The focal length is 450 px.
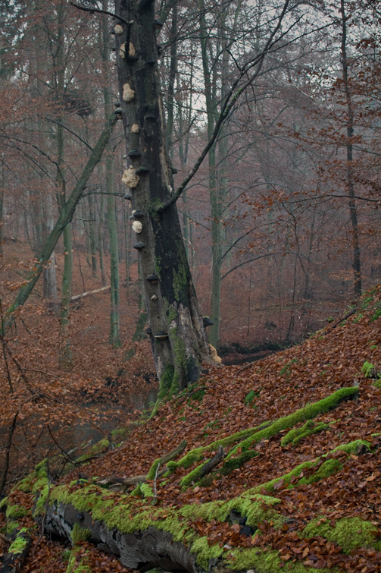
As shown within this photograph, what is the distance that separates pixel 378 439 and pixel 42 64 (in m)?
16.4

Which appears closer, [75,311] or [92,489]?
[92,489]

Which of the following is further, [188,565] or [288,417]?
[288,417]

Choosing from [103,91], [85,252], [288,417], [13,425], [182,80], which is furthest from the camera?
[85,252]

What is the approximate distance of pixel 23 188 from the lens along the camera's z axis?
55.1 feet

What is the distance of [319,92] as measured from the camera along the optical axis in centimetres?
1222

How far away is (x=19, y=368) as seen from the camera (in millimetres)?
7598

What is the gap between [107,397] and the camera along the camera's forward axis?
1342 cm

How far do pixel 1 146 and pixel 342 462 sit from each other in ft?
45.1

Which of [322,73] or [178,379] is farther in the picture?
[322,73]

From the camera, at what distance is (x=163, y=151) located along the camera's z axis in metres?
8.68

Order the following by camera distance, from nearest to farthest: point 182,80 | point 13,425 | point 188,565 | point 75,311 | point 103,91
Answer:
point 188,565
point 13,425
point 182,80
point 103,91
point 75,311

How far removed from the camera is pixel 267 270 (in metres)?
23.6

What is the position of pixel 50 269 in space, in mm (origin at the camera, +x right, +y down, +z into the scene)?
(-5864, -697, 18859)

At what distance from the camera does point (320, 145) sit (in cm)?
1036

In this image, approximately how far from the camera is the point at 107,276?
2780 centimetres

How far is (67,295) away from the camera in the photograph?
15734mm

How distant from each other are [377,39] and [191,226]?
19.2 m

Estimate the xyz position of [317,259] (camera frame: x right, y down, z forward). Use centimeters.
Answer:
(604, -126, 2139)

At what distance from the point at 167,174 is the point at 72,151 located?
13.9 metres

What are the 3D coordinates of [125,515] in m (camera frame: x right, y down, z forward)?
(-0.68, 2.40, 4.73)

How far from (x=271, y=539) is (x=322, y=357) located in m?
4.22

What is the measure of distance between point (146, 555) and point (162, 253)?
203 inches
